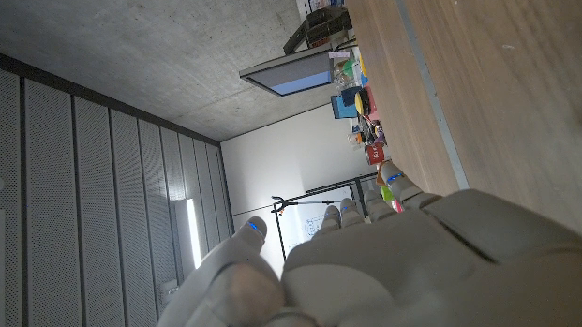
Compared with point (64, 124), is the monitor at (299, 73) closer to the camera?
Yes

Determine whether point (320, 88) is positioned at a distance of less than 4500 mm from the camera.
Yes

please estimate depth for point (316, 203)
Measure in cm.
The depth is 199.1 cm.

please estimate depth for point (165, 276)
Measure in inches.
61.4 in.

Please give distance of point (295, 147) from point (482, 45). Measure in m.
It comes to 2.278 m.

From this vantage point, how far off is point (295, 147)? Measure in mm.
It's about 2420 mm away.

